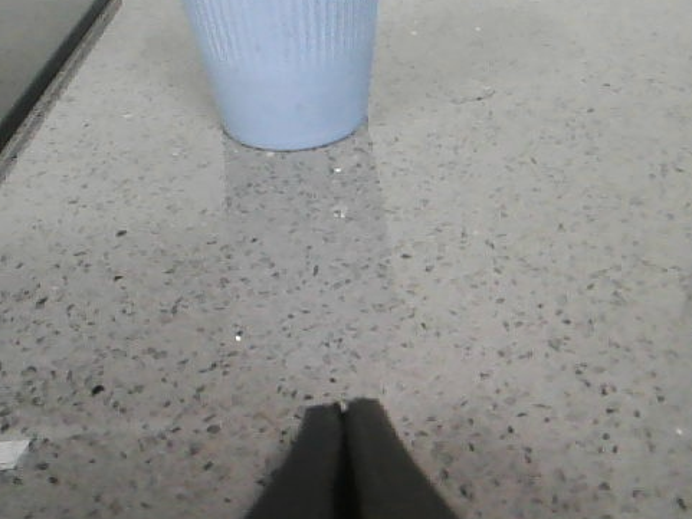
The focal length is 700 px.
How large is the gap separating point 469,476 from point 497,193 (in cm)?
10.8

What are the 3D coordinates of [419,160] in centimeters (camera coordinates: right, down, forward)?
(2.6, -3.5, 24.7)

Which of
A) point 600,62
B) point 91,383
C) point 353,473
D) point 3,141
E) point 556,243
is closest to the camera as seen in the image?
point 353,473

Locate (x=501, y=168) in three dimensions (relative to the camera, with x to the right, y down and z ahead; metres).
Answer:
(0.053, -0.031, 0.239)

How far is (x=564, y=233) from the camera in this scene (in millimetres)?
209

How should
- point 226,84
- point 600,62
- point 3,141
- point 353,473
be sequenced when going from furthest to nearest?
point 600,62, point 3,141, point 226,84, point 353,473

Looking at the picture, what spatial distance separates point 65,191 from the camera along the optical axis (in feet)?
0.790

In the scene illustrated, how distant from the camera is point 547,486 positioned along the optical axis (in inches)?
5.58

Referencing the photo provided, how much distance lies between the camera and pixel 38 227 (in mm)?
224

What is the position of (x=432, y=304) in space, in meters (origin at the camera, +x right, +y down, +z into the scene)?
(0.023, 0.012, 0.186)

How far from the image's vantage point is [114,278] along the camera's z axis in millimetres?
202

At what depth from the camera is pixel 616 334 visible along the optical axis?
0.175 meters

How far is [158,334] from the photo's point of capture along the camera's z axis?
0.182 meters

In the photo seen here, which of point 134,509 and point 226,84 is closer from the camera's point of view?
point 134,509

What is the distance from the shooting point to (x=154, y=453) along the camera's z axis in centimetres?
15.3

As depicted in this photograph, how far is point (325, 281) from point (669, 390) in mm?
90

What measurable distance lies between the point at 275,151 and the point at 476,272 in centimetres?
9.6

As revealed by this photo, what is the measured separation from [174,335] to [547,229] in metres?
0.112

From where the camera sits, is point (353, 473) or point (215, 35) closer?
point (353, 473)

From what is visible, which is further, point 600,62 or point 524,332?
point 600,62

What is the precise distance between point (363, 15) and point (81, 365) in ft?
0.460

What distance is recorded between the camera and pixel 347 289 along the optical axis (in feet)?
0.633

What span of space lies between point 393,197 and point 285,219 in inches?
1.41
